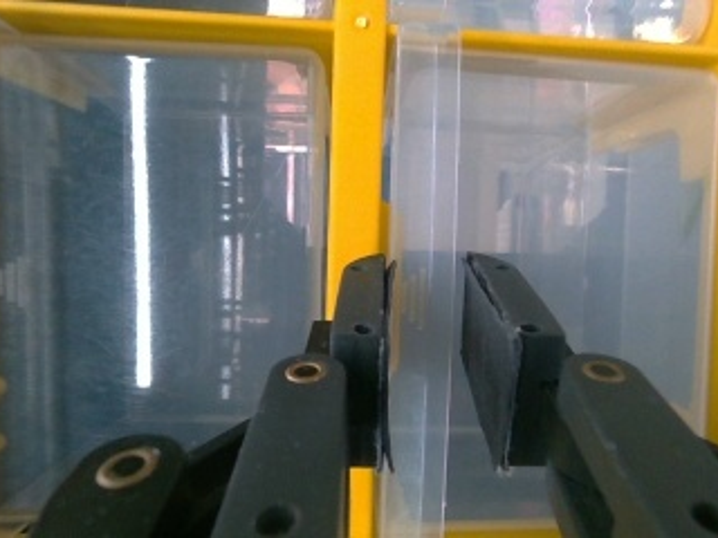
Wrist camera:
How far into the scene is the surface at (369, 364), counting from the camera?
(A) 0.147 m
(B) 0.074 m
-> (B)
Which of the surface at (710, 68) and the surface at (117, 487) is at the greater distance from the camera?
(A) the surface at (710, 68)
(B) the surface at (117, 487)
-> (A)
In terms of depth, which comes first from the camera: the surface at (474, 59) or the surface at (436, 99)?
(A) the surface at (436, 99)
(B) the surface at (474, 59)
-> (A)
